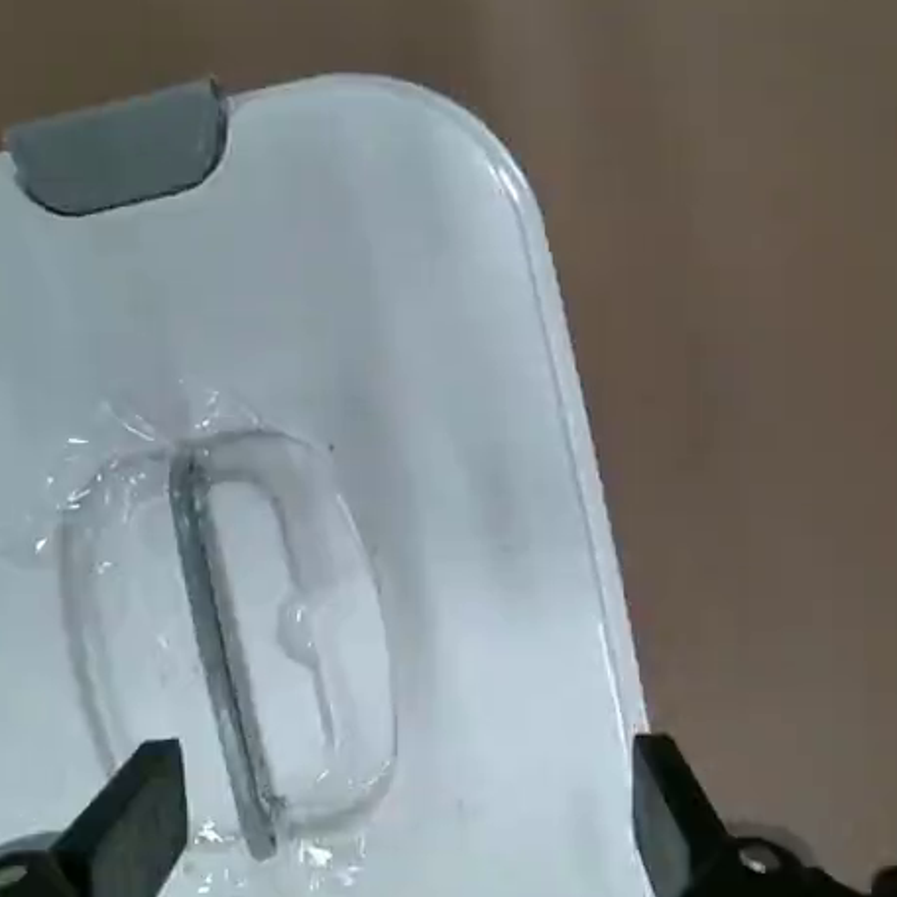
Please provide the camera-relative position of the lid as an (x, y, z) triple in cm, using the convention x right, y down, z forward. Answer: [-3.2, -5.5, 22.1]
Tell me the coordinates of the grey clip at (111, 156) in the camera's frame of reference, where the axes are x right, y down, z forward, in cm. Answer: [-10.0, -9.2, 21.9]
